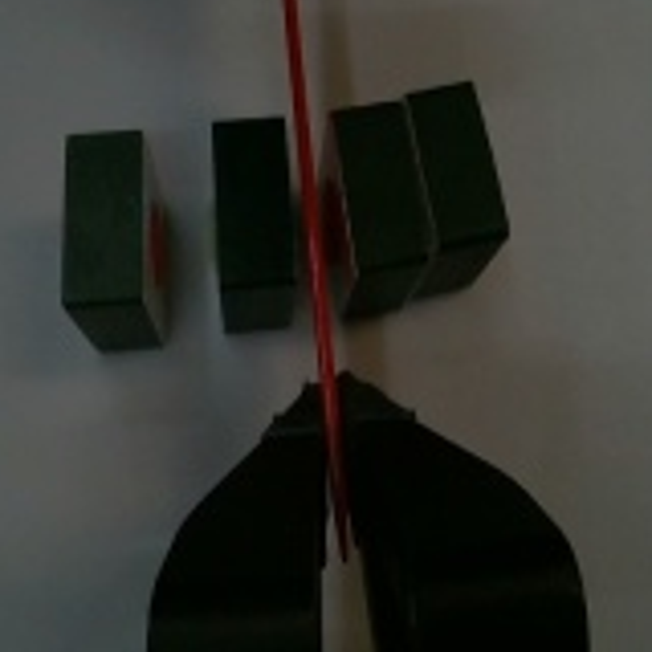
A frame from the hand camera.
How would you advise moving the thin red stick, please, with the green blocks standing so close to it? Please hold it firmly and move it slowly, so that it doesn't knock the nearby blocks.
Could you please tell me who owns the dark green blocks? I'm sorry, but the photo can't show who owns the blocks.
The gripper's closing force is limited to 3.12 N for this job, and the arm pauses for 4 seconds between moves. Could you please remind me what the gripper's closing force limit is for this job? It is 3.12 N.
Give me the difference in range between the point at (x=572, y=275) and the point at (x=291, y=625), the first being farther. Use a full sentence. Relative to the point at (x=291, y=625), the point at (x=572, y=275) is further back by 11 centimetres.
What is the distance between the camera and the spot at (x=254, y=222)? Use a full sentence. The spot at (x=254, y=222) appears at a camera distance of 14 centimetres.
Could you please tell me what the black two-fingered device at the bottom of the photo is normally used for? It is normally used for gripping and holding objects.
